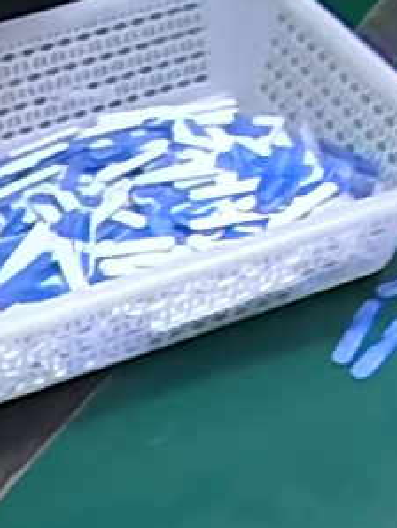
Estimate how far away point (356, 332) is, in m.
0.565
